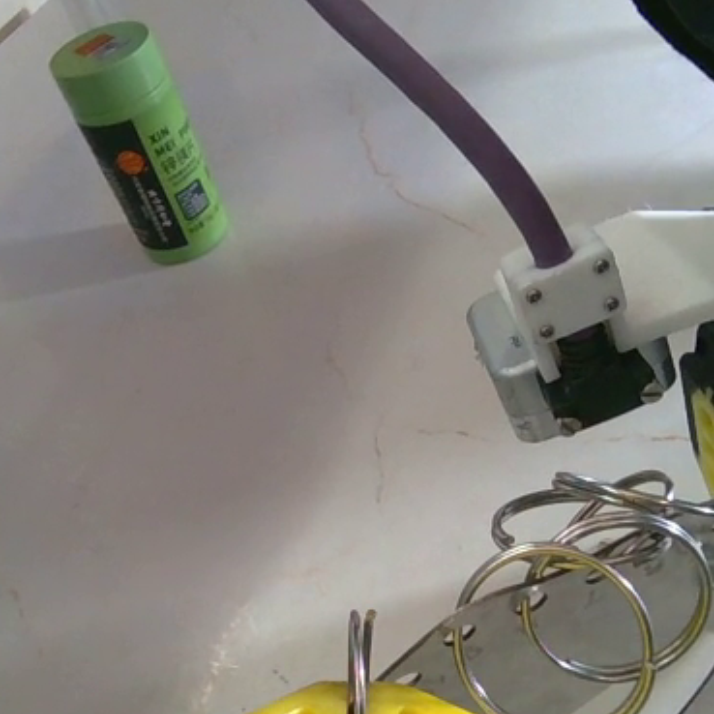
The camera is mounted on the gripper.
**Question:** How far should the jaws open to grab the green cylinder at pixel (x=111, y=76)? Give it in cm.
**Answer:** 4.9

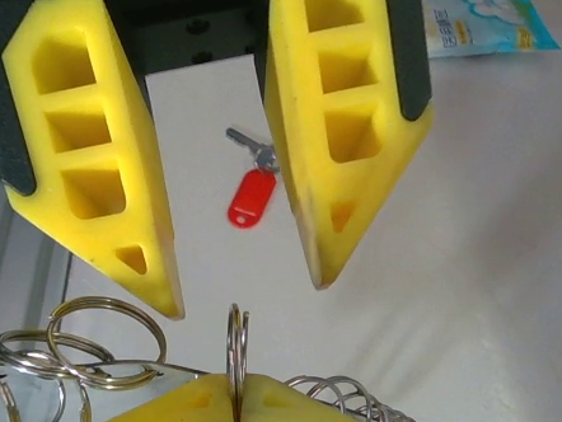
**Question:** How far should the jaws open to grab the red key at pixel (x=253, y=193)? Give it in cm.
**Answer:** 2.2

